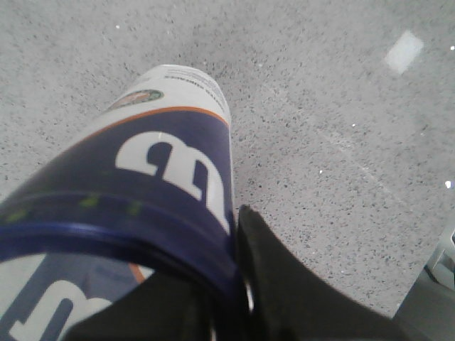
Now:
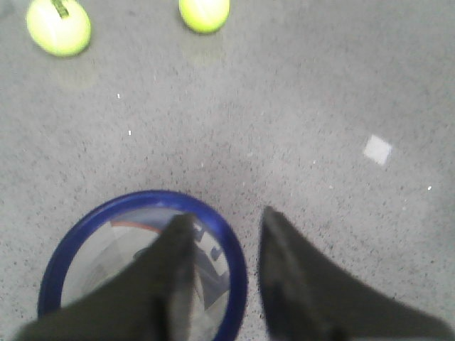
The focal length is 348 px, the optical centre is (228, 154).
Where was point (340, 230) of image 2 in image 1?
[383, 58]
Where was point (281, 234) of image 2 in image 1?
on the gripper
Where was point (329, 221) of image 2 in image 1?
[372, 47]
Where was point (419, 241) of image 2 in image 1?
out of view
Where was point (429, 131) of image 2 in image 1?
out of view
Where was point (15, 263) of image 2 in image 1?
[34, 37]
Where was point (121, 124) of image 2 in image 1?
out of view
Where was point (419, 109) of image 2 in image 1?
out of view
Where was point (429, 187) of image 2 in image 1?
out of view
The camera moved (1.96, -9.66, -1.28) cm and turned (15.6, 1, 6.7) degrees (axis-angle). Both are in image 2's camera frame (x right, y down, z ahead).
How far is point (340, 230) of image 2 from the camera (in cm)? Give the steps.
Same point in image 1: (383, 58)
Lens distortion: small
With the camera's turn undone = (383, 58) rotated by (-15.6, -1, -6.7) degrees = (363, 139)
Parallax in y = 139 - 230 = -91 px
Pixels from centre = 139 - 154 = -15 px
Depth = (focal length * move down - pixels from centre * move ahead) / parallax = (348 * (-9.66) - (-15) * (-1.28)) / (-91) = (-3361.68 - 19.2) / (-91) = -3380.88 / (-91) = 37.2 cm
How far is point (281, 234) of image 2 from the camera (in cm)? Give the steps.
Same point in image 1: it moves with the camera, so can't triangulate
Estimated depth: about 9.8 cm
